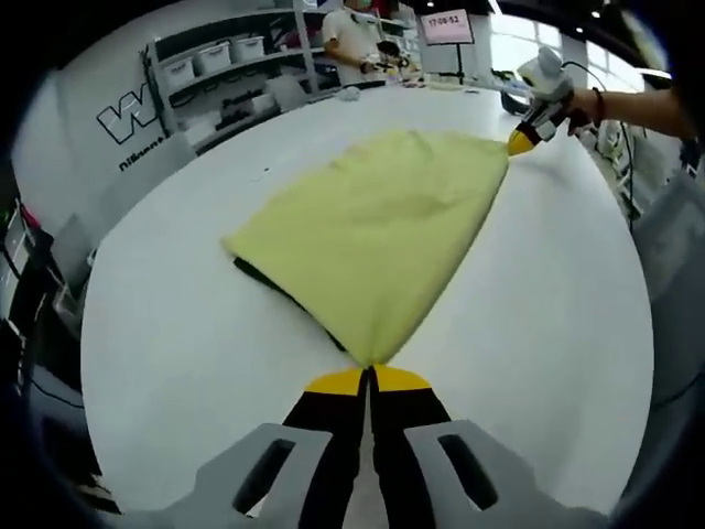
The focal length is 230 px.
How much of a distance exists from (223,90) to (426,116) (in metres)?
2.54

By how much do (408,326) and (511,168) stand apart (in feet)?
0.99

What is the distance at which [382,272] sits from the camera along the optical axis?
165mm

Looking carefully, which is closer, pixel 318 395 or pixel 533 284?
pixel 318 395

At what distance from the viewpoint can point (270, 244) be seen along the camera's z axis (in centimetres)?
20.7

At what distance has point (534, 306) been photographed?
134 millimetres

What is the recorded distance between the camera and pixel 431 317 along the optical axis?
145 millimetres

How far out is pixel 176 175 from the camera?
577mm

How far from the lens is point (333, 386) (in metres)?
0.09

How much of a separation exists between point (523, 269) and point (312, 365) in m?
0.18

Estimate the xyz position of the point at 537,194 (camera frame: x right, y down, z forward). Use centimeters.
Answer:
(22.9, -9.0, 22.4)

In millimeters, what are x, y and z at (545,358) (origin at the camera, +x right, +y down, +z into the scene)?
(124, 62, 107)

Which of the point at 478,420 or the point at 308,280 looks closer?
the point at 478,420

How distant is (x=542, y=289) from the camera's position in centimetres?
14.1

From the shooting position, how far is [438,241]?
180 mm

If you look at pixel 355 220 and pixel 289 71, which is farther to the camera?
pixel 289 71

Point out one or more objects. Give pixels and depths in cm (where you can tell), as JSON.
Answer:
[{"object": "pale yellow garment", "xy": [373, 233], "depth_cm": 19.4}, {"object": "white table", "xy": [551, 331], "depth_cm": 11.8}, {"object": "person", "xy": [353, 39]}, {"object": "dark template", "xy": [270, 281], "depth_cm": 18.8}]

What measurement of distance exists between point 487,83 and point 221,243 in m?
3.22
